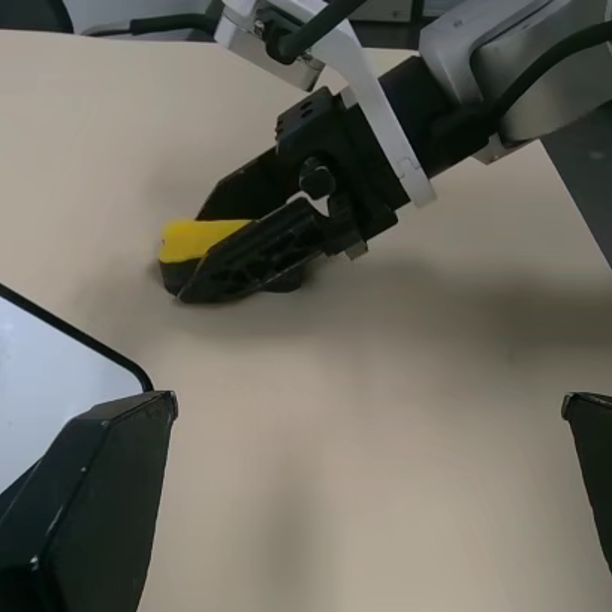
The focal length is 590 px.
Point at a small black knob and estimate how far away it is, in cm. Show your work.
Pixel: (316, 180)
Endpoints: (302, 166), (330, 193)
Span in the image = sqrt((330 - 302)**2 + (193 - 166)**2) = 39 px
Actual span ~ 1.6 cm
Distance = focal length * actual span / span in the image = 590 * 1.6 / 39 = 24.2 cm
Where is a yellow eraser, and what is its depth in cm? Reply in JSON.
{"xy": [186, 238], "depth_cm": 28.4}
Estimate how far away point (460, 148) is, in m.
0.246
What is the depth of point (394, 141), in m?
0.234
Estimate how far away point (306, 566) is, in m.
0.208
